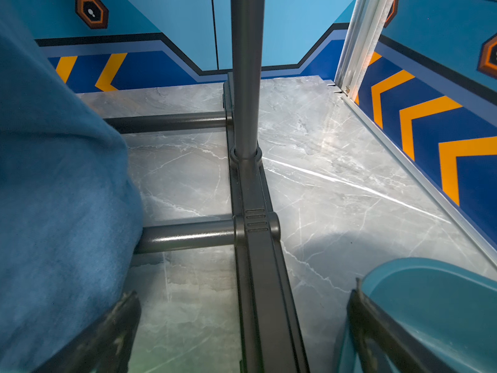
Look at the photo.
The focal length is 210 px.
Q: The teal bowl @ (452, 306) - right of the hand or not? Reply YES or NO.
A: YES
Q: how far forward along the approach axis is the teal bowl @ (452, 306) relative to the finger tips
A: 15 millimeters
